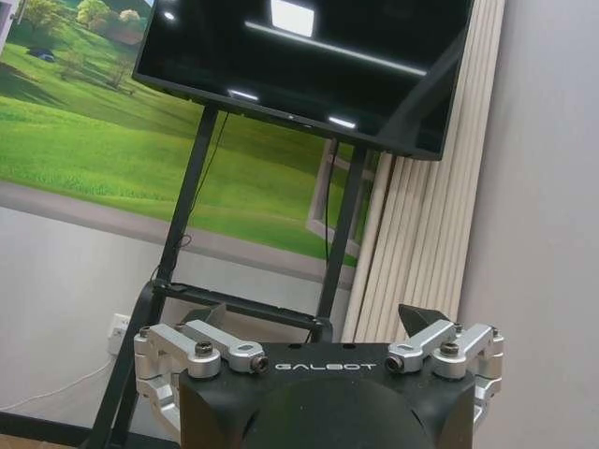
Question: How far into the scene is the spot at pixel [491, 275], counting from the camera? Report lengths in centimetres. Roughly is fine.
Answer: That's 113 centimetres.

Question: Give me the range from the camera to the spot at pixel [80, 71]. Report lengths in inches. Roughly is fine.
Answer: The depth is 50 inches.

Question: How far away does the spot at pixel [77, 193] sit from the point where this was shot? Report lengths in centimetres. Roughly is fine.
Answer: The camera is 123 centimetres from the spot at pixel [77, 193].

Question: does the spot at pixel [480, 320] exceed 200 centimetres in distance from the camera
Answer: Nope

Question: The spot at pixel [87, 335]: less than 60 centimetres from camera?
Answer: Nope

